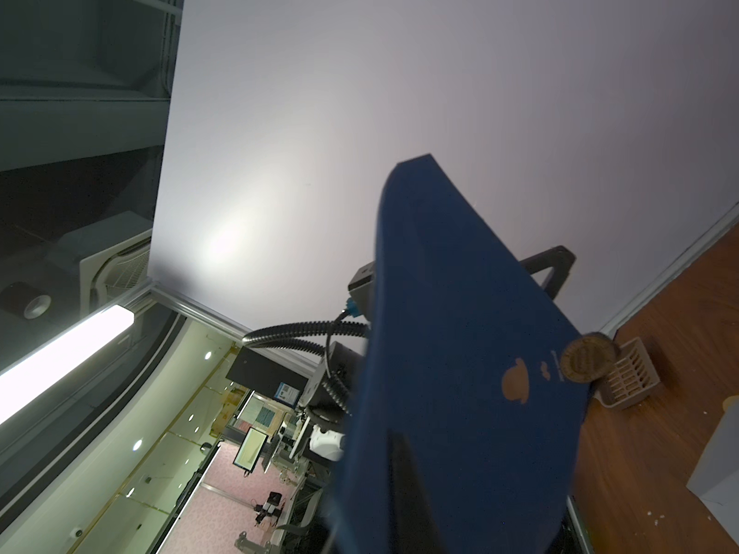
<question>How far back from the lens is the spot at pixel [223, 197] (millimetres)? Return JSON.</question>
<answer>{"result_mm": 667}</answer>
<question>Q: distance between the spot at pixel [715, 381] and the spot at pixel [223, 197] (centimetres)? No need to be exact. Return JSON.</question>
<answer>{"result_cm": 90}</answer>
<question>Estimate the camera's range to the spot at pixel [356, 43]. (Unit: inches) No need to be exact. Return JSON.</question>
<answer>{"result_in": 20}</answer>
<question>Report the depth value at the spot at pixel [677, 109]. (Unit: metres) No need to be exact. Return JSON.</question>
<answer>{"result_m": 0.47}</answer>
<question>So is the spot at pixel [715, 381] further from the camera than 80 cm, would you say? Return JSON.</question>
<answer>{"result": false}</answer>
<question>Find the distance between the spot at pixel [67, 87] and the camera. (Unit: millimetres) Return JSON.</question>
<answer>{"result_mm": 1737}</answer>
